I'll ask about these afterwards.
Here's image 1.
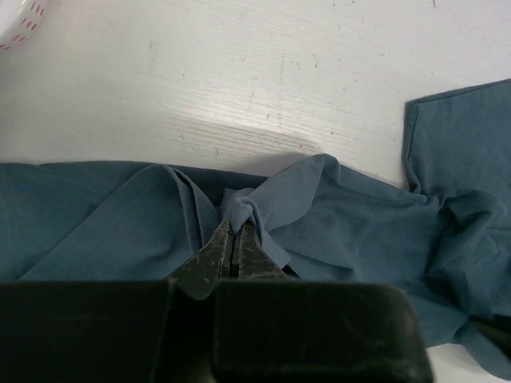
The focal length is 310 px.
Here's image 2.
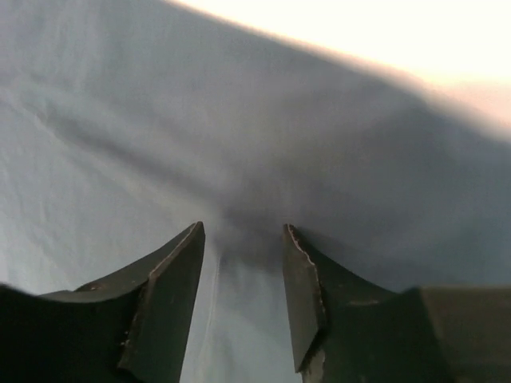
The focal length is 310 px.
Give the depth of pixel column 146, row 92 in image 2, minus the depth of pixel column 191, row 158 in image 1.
-7.3 centimeters
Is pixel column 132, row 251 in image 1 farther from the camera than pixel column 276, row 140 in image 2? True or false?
true
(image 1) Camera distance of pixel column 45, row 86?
22.9 centimeters
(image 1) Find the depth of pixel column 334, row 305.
3.3 centimeters
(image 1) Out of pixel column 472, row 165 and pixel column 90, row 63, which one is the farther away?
pixel column 472, row 165
